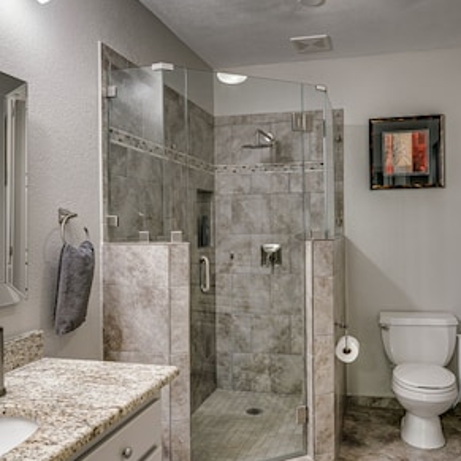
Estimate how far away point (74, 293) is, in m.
1.765
